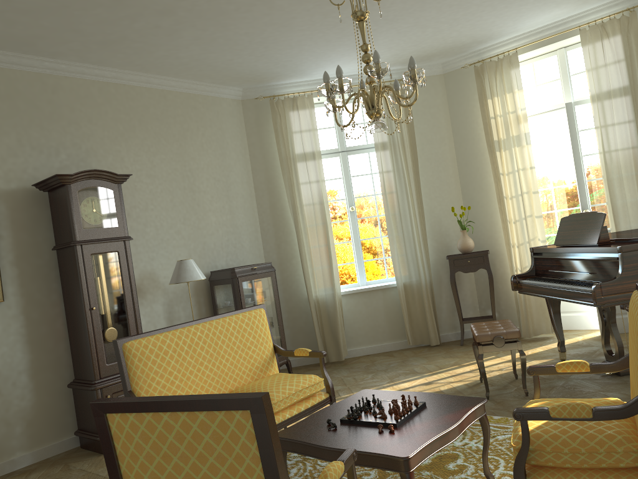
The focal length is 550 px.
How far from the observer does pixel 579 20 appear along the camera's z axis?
6147mm

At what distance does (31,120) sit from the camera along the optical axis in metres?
5.10

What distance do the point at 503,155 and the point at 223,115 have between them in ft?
11.4

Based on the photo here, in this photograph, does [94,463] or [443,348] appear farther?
[443,348]

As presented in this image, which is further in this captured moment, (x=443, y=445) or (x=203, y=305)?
(x=203, y=305)

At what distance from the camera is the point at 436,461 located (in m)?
3.56

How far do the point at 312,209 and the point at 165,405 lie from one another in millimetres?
5344

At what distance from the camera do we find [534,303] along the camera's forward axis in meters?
6.65

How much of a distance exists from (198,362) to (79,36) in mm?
3060

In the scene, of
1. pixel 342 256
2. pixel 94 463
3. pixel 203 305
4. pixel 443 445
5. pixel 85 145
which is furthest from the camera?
pixel 342 256

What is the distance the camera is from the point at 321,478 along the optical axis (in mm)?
1883

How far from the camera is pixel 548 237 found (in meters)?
6.93

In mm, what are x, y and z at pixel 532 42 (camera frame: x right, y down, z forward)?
(2459, -2273, 6368)

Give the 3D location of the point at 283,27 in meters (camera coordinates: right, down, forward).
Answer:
(-0.34, -2.02, 5.28)

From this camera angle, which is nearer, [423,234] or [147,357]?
[147,357]

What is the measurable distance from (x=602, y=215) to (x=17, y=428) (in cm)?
523

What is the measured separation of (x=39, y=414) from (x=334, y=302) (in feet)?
11.2

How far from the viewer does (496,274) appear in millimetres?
7081

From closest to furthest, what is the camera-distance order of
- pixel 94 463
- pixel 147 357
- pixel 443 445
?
pixel 443 445, pixel 147 357, pixel 94 463

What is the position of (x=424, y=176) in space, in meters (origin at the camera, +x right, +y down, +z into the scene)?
(1.39, -0.83, 7.27)

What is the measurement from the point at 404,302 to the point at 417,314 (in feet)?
0.77

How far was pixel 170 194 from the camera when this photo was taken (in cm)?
614

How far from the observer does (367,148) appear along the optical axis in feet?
24.8
